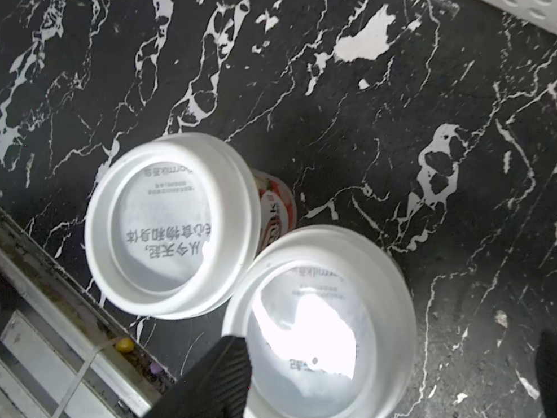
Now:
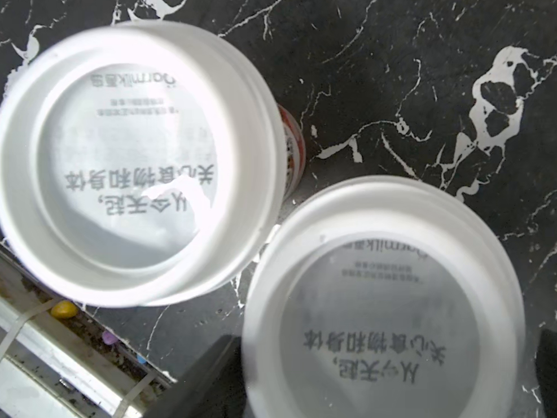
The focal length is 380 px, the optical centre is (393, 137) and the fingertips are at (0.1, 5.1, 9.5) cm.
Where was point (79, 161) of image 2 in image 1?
[135, 223]
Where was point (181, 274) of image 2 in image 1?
[187, 294]
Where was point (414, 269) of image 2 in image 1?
[339, 289]
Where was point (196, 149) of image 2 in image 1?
[204, 213]
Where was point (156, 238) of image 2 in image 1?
[177, 272]
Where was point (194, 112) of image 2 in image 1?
[203, 189]
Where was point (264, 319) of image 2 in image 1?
[235, 322]
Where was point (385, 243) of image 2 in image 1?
[319, 270]
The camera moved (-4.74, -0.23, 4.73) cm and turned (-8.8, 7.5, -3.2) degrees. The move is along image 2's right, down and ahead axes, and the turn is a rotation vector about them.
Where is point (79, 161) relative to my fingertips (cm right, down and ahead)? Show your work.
In image 1: (135, 223)
Lens distortion: small
Without the rotation = (135, 223) rotated by (8.8, -7.5, 3.2) degrees = (58, 152)
Parallax in x = 58 − 79 = -21 px
Pixels from centre = 58 − 393 = -335 px
Depth = (focal length × move right − pixels from centre × move ahead) ÷ parallax = (380 × (-4.74) − (-335) × 4.73) ÷ (-21) = (-1801.2 − (-1584.55)) ÷ (-21) = -216.65 ÷ (-21) = 10.3 cm
Right of the camera = (x − centre x) × depth ÷ focal length = (79 − 393) × 10.3 ÷ 380 = -8.5 cm
Down from the camera = (y − centre y) × depth ÷ focal length = (161 − 137) × 10.3 ÷ 380 = 0.7 cm
From the fingertips = (right, down, depth) − fingertips = (-8.5, 0.7, 10.3) − (0.1, 5.1, 9.5) = (-8.6, -4.4, 0.8) cm
Between the fingers? no
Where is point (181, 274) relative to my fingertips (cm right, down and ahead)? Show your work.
In image 1: (187, 294)
Lens distortion: small
Without the rotation = (187, 294) rotated by (8.8, -7.5, 3.2) degrees = (123, 226)
Parallax in x = 123 − 181 = -58 px
Pixels from centre = 123 − 393 = -270 px
Depth = (focal length × move right − pixels from centre × move ahead) ÷ parallax = (380 × (-4.74) − (-270) × 4.73) ÷ (-58) = (-1801.2 − (-1277.1)) ÷ (-58) = -524.1 ÷ (-58) = 9.0 cm
Right of the camera ≈ -5.0 cm
Down from the camera ≈ 3.0 cm
From the fingertips = (right, down, depth) − fingertips = (-5.0, 3.0, 9.0) − (0.1, 5.1, 9.5) = (-5.1, -2.1, -0.5) cm
Between the fingers? no
